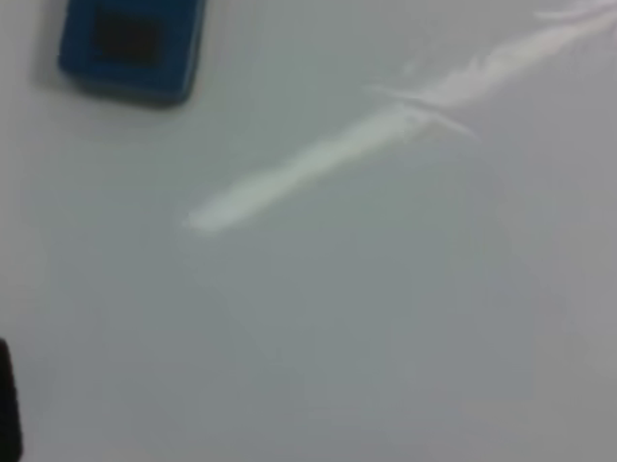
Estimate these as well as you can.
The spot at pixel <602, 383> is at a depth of 334 mm.
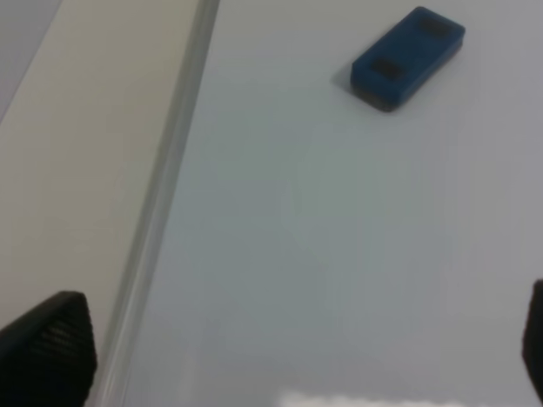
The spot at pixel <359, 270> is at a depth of 378 mm.
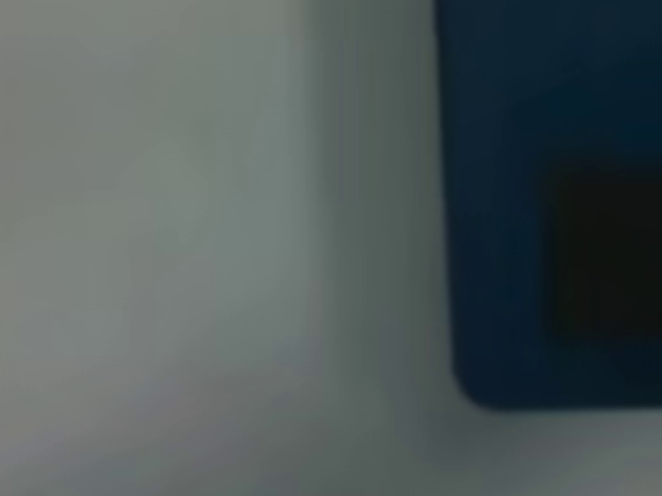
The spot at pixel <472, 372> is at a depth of 178 mm.
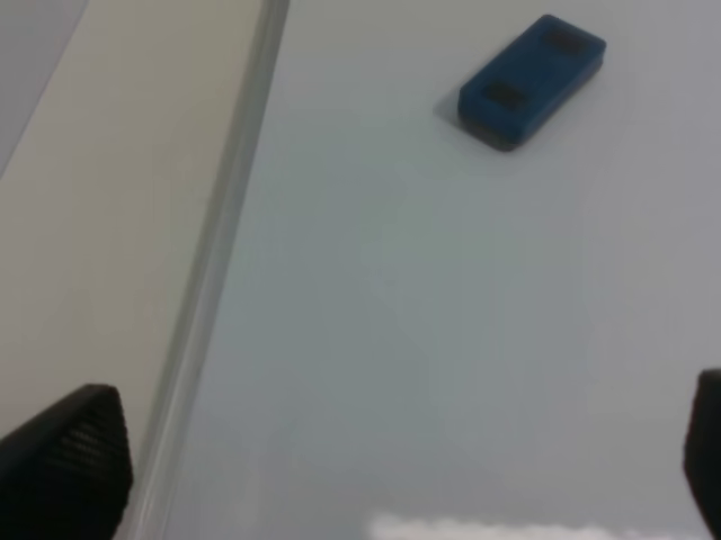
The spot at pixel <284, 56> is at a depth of 500 mm.
